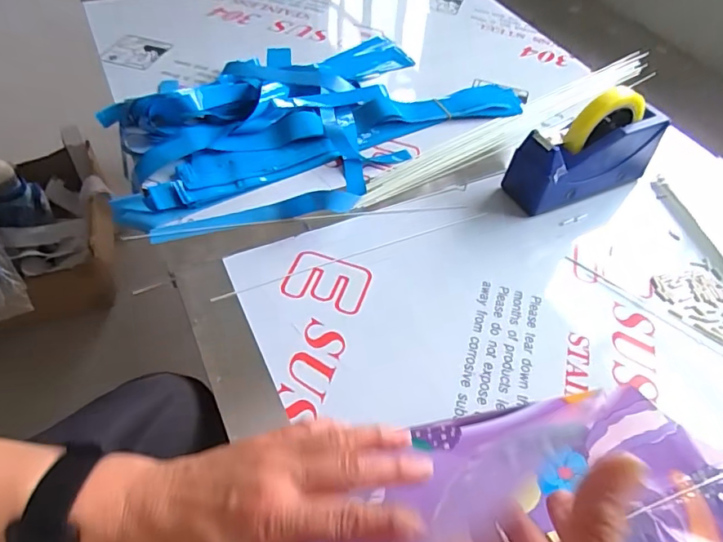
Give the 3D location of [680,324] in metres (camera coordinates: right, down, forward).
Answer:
(0.359, 0.060, 0.575)

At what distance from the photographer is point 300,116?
2.444 feet

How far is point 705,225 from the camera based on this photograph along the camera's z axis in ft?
2.34

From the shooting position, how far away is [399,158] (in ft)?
2.40

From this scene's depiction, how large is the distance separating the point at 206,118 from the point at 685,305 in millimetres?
668

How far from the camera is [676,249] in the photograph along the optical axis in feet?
2.12

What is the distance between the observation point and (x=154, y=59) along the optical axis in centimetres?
88.8

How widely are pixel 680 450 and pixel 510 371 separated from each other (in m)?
0.16

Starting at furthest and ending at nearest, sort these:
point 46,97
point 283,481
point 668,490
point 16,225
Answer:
point 46,97 > point 16,225 > point 668,490 > point 283,481

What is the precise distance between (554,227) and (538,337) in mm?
179

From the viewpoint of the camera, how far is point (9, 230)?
3.564ft

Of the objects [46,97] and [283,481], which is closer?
[283,481]

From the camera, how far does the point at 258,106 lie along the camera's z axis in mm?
747

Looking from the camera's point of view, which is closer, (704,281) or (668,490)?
(668,490)

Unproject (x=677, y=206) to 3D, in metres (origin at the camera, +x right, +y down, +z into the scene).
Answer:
(0.437, -0.089, 0.707)

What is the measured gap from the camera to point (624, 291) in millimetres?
598

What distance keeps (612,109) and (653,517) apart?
449 mm

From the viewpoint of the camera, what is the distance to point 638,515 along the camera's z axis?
1.421 ft

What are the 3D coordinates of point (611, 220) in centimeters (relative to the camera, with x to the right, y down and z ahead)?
(33.3, -6.7, 68.2)

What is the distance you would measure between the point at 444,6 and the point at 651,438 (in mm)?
932

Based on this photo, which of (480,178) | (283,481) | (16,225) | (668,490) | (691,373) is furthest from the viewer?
(16,225)

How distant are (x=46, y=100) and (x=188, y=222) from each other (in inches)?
62.04
